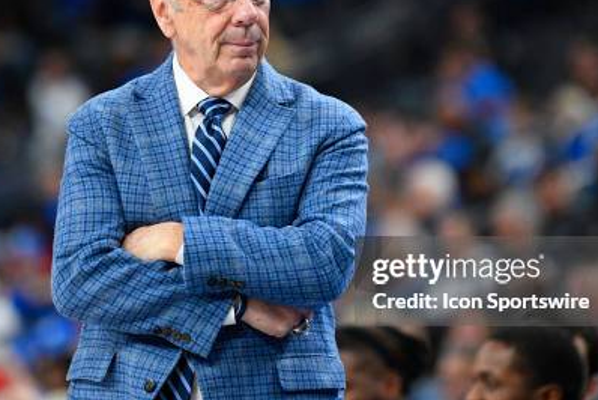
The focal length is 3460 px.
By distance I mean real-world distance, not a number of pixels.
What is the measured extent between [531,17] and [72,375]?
20.4 meters

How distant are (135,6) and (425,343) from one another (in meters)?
20.5

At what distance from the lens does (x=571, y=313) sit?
917 centimetres

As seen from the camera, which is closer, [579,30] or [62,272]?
[62,272]

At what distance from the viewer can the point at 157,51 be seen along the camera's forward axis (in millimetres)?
27235

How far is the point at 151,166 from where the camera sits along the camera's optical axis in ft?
22.8

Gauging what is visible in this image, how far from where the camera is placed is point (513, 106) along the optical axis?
23.1 m

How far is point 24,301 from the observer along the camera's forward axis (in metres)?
22.0

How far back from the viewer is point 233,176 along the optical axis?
6851 millimetres

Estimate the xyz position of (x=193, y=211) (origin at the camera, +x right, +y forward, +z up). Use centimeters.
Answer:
(-21, 692, -2)

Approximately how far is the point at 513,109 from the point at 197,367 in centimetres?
1616

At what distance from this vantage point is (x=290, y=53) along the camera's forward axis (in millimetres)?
28478

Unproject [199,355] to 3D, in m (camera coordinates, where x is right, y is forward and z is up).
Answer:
(-0.19, 6.69, -0.30)

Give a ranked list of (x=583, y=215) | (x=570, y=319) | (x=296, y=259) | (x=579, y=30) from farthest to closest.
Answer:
1. (x=579, y=30)
2. (x=583, y=215)
3. (x=570, y=319)
4. (x=296, y=259)

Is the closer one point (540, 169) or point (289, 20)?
point (540, 169)

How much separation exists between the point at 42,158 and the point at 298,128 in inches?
792

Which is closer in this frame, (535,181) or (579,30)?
(535,181)

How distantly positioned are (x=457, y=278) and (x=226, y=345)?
2511 mm

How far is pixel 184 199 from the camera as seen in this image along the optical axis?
6.92 m

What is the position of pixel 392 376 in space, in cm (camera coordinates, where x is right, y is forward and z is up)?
(25, 932, -48)

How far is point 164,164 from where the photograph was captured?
6.94 meters

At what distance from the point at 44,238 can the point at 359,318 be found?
15370mm

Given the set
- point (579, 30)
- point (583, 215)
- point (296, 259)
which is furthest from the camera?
point (579, 30)
